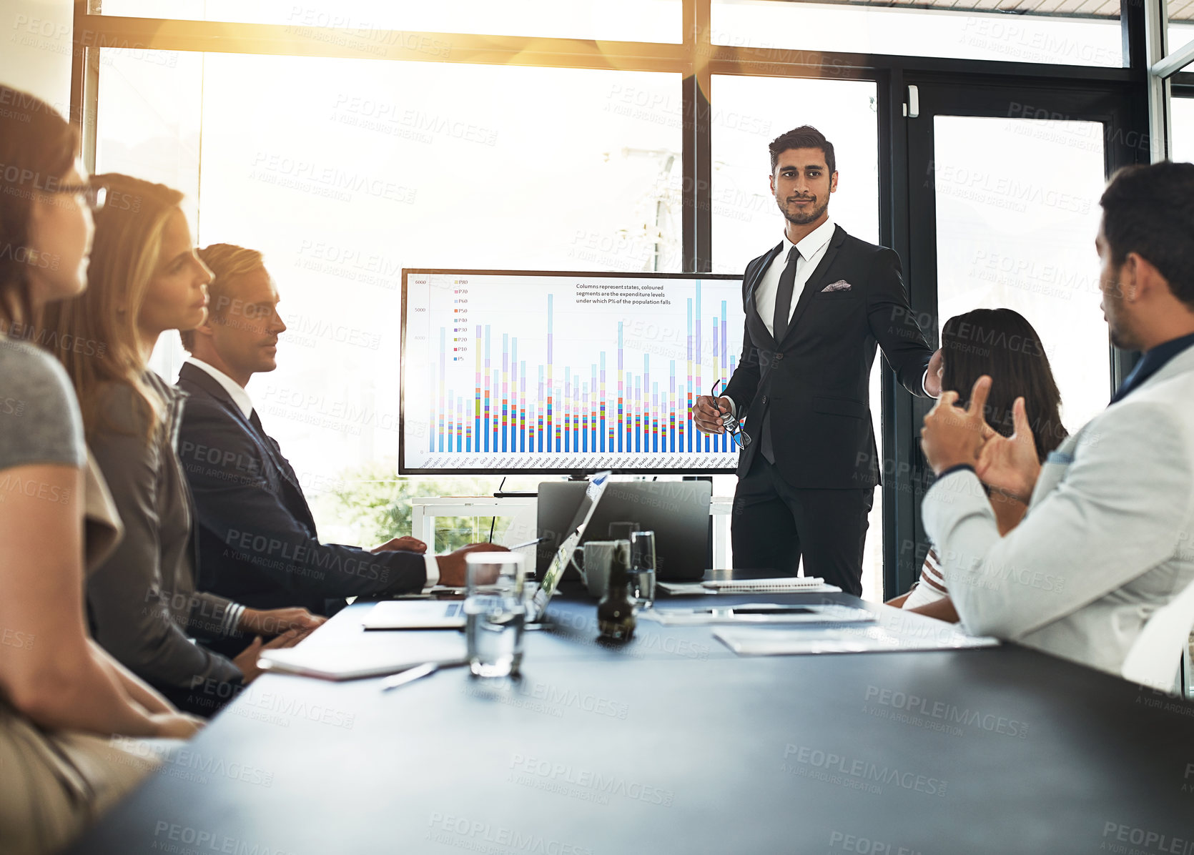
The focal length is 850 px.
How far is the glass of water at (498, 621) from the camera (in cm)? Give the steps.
Opposite edges: (493, 552), (495, 676)
Physical size across the line of sight ~ 14.3 cm
Apparent size = sqrt((495 - 493)**2 + (676 - 552)**2) = 124 px
Distance = focal length * physical size / apparent size = 850 * 14.3 / 124 = 98.0 cm
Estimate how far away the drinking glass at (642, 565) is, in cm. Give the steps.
Opposite edges: (643, 531), (642, 609)
Physical size across the line of sight ~ 13.6 cm
Apparent size = sqrt((643 - 642)**2 + (609 - 531)**2) = 78 px
Distance = focal length * physical size / apparent size = 850 * 13.6 / 78 = 148.2 cm
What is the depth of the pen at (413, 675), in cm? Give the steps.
Opposite edges: (381, 687), (438, 665)
Physical size across the line of sight ~ 6.8 cm
Apparent size = sqrt((438 - 381)**2 + (687 - 665)**2) = 61 px
Distance = focal length * physical size / apparent size = 850 * 6.8 / 61 = 94.8 cm
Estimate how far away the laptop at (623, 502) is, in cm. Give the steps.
Opposite edges: (536, 531), (710, 531)
Physical size across the line of sight ~ 38.9 cm
Apparent size = 710 - 536 = 174 px
Distance = focal length * physical size / apparent size = 850 * 38.9 / 174 = 190.0 cm
